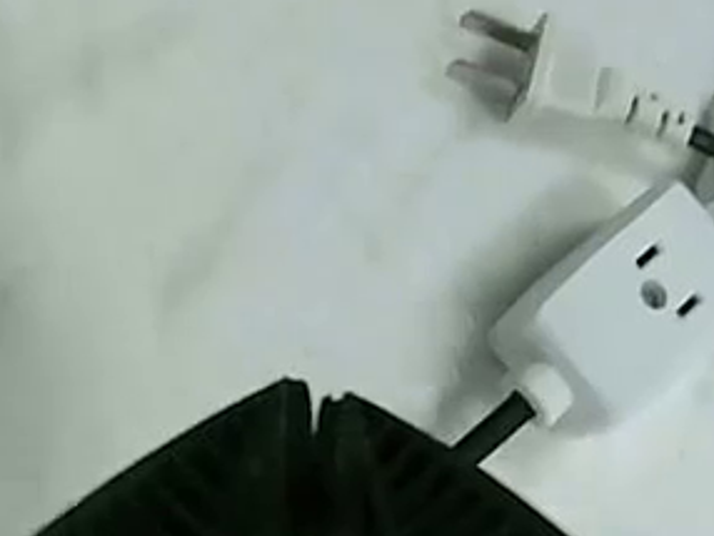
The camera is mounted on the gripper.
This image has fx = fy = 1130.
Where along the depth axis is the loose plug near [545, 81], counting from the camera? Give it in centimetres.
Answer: It's about 23 centimetres away.
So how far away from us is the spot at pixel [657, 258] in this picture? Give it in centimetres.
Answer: I'd say 22 centimetres.
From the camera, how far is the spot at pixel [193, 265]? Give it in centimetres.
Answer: Depth: 20 centimetres.
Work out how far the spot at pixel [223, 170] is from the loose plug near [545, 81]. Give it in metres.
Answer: Around 0.07 metres.
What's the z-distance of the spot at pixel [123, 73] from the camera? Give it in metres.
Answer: Estimated at 0.21 metres.
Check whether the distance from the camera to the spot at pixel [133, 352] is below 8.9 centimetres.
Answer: nope
